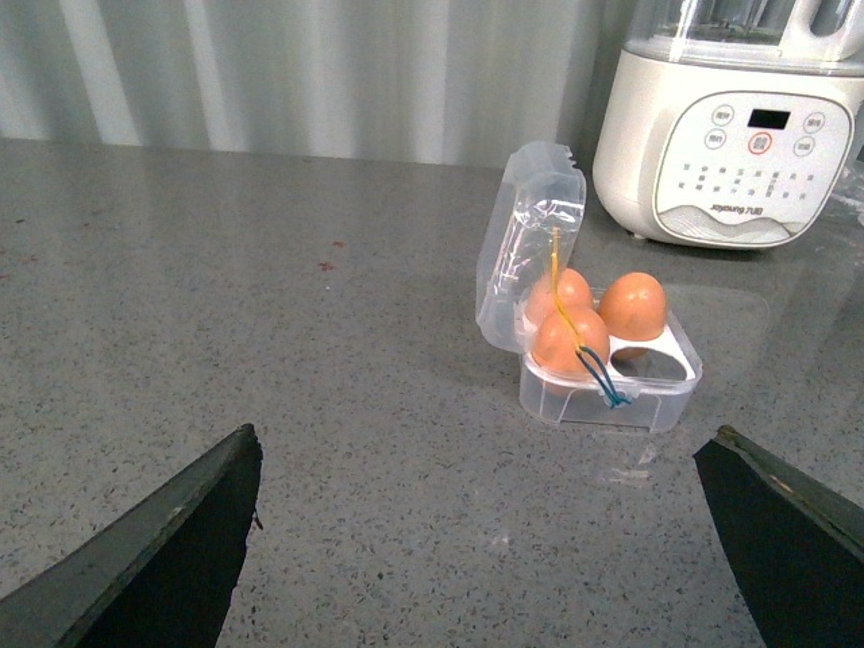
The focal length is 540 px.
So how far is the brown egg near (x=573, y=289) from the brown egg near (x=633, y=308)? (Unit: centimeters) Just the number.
3.8
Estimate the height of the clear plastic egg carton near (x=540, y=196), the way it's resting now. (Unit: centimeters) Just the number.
13.8
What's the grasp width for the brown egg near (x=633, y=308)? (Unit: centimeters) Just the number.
3.8
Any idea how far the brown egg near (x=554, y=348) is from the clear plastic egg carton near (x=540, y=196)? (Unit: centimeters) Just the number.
8.4
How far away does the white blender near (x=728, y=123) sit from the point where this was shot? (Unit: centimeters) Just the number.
44.3
